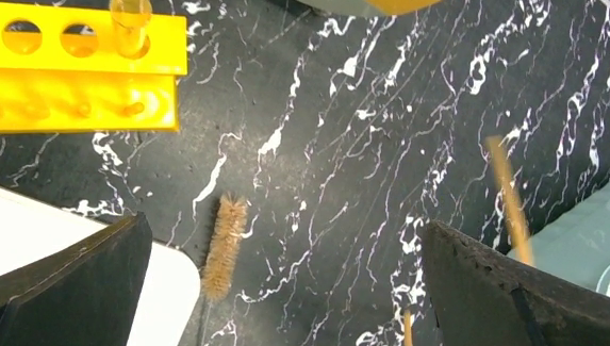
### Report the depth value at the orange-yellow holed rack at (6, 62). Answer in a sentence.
It's 268 mm away.

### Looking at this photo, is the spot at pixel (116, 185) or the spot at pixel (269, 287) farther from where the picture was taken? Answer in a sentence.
I'd go with the spot at pixel (269, 287).

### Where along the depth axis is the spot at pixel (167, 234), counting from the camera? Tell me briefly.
Depth: 400 mm.

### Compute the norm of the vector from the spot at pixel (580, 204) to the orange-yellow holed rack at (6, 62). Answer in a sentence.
I get 616 mm.

